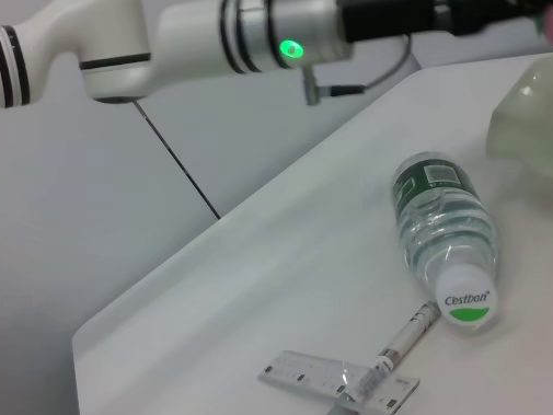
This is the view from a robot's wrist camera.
Point x=480, y=149 and point x=386, y=358: which of them is farther from the lens? point x=480, y=149
Point x=525, y=215 and point x=31, y=12: which of them is farther from the lens? point x=31, y=12
Point x=250, y=410 and point x=223, y=95: which of them is farther from the lens? point x=223, y=95
Tell me the distance from the viewpoint to point x=105, y=62. I need it in inches. Digits only. 18.4
how far between point x=250, y=410 and point x=386, y=358
I need it in inches. Digits only. 4.3
